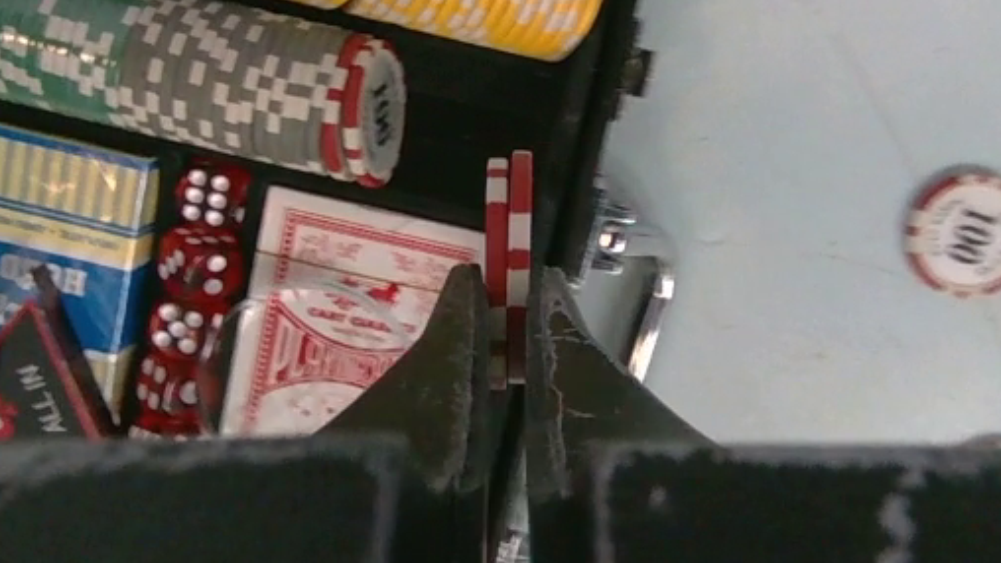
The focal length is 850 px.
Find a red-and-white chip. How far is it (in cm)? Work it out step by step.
Pixel: (972, 225)
Endpoints: (945, 290), (996, 175)
Span in the image = √((996 − 945)² + (290 − 175)²) = 126 px
Actual span ≈ 3.9 cm
Distance = focal length × actual span / span in the image = 850 × 3.9 / 126 = 26.3 cm
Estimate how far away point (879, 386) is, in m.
0.275
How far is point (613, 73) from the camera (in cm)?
22.3
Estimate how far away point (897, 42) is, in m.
0.258
